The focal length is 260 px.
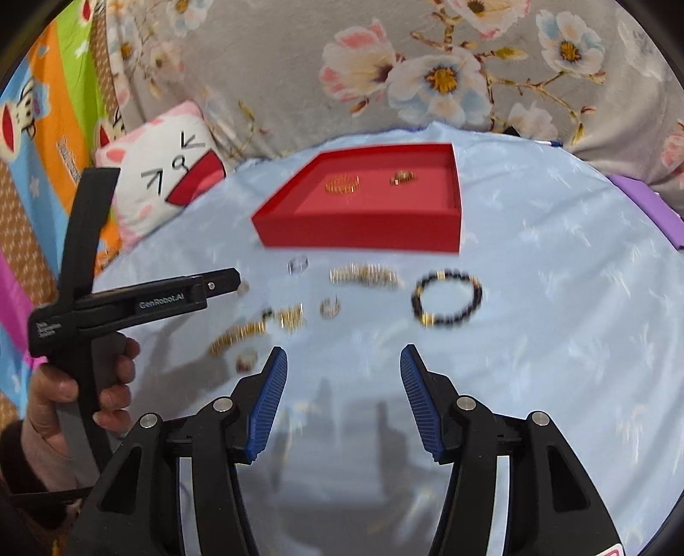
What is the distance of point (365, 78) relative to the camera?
433 mm

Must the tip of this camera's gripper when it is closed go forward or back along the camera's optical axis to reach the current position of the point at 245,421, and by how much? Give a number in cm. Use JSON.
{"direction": "back", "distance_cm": 5.8}

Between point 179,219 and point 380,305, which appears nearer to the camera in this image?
point 380,305

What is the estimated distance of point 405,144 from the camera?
39.5cm

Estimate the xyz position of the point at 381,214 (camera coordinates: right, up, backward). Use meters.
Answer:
(0.036, 0.070, -0.245)

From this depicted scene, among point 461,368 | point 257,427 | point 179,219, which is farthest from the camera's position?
point 179,219

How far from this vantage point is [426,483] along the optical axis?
117 millimetres

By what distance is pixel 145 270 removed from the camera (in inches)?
15.33

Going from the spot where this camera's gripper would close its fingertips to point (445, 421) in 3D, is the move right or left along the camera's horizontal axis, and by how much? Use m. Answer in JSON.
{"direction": "right", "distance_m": 0.030}

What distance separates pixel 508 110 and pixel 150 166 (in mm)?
843

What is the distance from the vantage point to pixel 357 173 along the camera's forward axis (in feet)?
1.485

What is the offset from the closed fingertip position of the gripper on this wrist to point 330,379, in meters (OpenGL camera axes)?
(-0.011, -0.030, -0.056)

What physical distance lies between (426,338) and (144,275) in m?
0.464

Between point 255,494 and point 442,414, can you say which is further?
point 255,494

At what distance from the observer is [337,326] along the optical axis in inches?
8.66

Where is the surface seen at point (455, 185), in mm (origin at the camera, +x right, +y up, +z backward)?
(144, 132, -304)

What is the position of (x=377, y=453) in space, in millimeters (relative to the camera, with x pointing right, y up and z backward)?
(21, -101, -139)

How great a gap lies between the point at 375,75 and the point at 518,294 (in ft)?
1.683

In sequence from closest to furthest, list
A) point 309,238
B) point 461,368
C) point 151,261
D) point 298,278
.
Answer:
point 461,368
point 298,278
point 309,238
point 151,261

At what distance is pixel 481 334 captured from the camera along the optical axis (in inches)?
7.16

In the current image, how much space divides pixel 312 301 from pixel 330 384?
89 mm

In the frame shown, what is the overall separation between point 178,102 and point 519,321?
3.173 feet

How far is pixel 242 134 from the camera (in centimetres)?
61.0

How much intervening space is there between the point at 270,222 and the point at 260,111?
459 mm

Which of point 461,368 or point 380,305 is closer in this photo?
point 461,368

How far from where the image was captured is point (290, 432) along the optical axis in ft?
0.522

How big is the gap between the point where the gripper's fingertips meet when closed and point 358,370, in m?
0.062
